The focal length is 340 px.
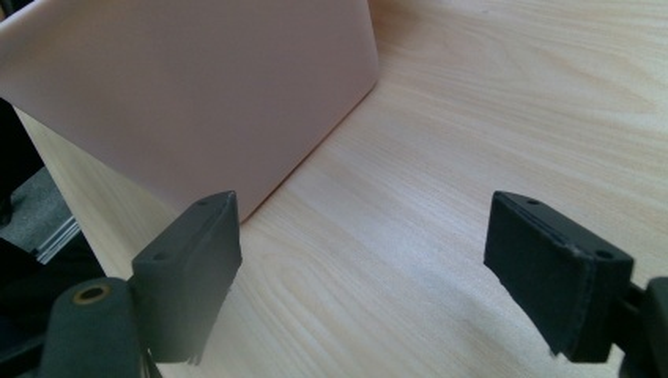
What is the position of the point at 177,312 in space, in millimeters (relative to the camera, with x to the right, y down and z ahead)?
(-30, 24, 65)

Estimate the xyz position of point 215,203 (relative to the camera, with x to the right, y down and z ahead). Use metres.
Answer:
(-0.031, 0.004, 0.089)

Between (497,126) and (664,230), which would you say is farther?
(497,126)

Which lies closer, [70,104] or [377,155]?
[70,104]

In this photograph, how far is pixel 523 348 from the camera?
0.127 m

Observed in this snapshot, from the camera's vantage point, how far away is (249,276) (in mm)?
177

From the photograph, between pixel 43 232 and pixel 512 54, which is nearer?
pixel 512 54

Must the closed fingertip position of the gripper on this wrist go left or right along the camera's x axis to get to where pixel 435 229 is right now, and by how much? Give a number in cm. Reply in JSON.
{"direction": "right", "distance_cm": 3.9}

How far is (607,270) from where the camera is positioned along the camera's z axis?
0.063 meters

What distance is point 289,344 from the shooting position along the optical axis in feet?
0.505

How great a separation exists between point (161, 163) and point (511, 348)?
155mm

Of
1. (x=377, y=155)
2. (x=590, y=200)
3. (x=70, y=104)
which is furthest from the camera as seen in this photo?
(x=377, y=155)

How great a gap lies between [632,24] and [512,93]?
71mm

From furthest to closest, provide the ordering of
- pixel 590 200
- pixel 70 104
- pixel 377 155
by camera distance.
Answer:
pixel 377 155 → pixel 590 200 → pixel 70 104

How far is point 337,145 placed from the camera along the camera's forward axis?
20.1 cm

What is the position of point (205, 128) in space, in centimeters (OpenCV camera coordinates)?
(-5.4, -2.6, 14.5)

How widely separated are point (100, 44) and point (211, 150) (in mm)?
58

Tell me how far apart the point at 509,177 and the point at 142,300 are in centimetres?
15.5

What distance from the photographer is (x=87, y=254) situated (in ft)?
1.012

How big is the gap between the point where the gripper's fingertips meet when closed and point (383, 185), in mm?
69

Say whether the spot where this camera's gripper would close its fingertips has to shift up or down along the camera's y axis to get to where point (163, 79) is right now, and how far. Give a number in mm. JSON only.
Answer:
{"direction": "up", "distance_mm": 46}

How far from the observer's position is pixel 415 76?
8.20 inches

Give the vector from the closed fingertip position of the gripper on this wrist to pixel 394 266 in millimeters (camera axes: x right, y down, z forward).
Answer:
(19, 29, 44)

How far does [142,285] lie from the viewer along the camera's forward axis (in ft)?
0.208

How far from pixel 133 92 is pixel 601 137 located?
195 mm

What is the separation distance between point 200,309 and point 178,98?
8.8 centimetres

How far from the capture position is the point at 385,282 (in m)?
0.154
